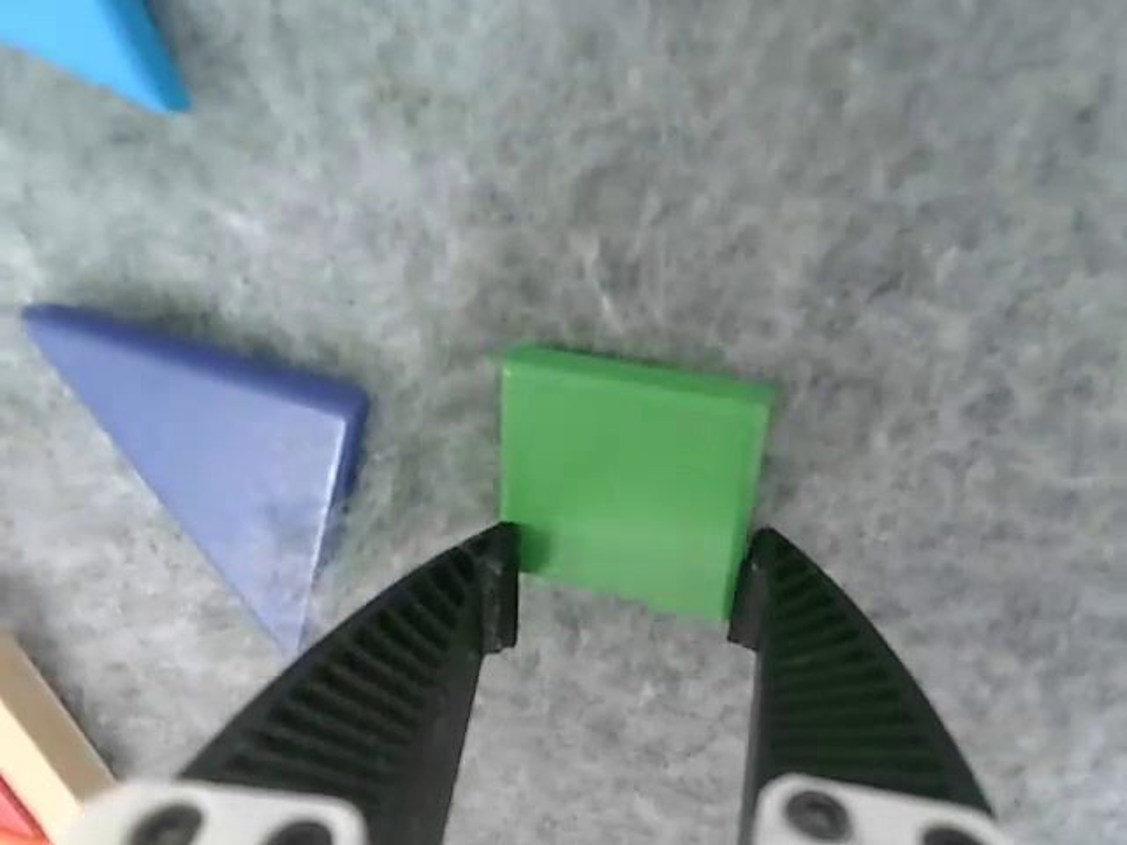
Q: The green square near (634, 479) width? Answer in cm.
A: Around 3 cm
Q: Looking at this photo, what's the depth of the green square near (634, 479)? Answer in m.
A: Around 0.11 m
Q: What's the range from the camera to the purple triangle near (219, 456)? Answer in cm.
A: Around 11 cm
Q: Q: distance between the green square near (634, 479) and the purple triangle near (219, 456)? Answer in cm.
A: Around 6 cm
